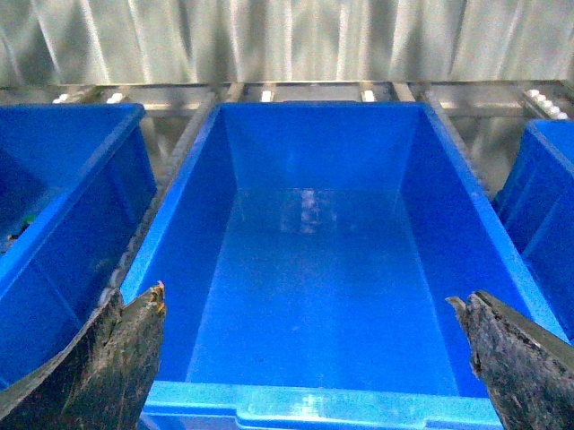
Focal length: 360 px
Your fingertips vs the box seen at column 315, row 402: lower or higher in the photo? Higher.
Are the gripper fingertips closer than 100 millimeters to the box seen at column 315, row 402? No.
